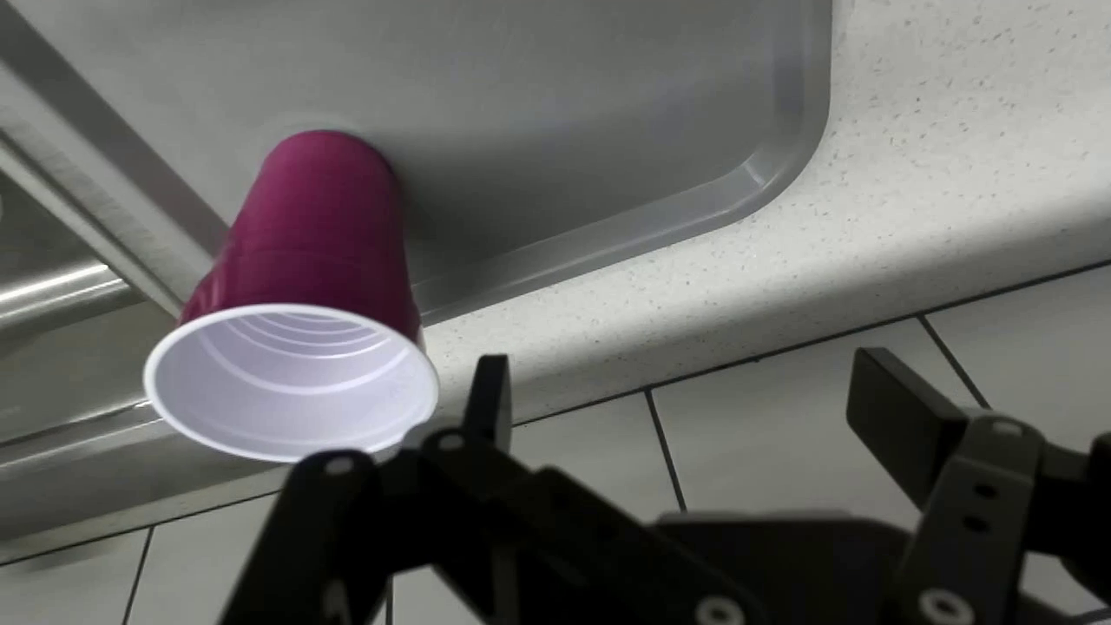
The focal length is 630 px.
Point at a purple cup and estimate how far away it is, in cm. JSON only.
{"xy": [291, 374], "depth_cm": 26.0}
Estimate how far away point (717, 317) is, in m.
0.422
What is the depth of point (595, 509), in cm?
8.8
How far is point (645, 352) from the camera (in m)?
0.437
